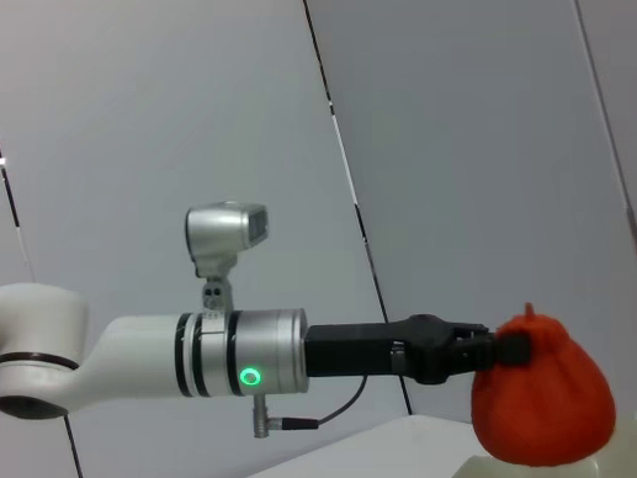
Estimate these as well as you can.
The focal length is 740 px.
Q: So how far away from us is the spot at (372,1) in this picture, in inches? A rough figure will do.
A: 33 in.
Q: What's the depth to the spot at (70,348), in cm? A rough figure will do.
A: 53 cm or so.
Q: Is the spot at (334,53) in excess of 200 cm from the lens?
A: no
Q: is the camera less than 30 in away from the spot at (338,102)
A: no
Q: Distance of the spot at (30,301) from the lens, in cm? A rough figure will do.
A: About 53 cm from the camera.
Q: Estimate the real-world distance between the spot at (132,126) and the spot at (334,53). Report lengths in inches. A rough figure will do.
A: I get 10 in.
